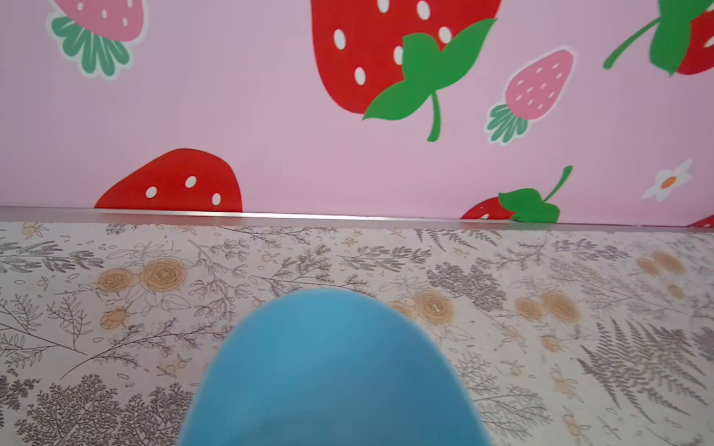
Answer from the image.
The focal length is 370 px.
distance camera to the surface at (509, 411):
28.6 centimetres
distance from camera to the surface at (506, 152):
41.5 centimetres
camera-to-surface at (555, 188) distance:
47.2 centimetres
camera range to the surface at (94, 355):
24.9 centimetres
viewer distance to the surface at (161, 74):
28.3 centimetres
